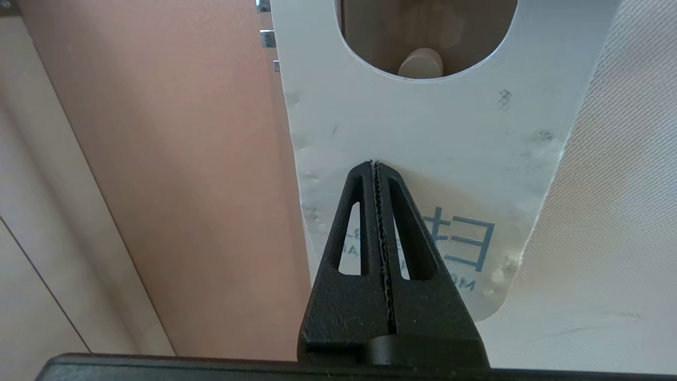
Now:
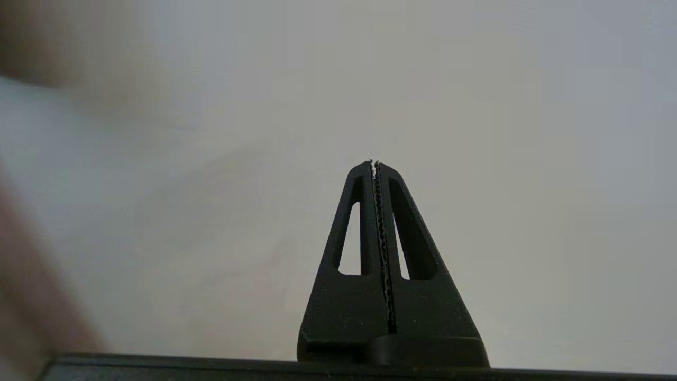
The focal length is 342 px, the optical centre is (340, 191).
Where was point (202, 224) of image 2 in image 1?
out of view
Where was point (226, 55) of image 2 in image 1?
out of view
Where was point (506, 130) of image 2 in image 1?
out of view
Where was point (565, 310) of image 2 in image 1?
out of view
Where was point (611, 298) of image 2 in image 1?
out of view
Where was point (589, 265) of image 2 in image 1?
out of view
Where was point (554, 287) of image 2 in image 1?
out of view
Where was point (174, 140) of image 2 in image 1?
[601, 310]
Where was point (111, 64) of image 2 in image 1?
[546, 228]
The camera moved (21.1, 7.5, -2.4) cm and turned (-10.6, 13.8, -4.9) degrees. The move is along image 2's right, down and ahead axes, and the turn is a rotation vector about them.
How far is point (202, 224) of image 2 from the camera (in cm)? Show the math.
Same point in image 1: out of view, so can't triangulate
Estimated depth ~ 30.7 cm
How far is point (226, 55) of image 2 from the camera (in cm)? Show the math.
Same point in image 1: out of view, so can't triangulate
Estimated depth ~ 20.0 cm
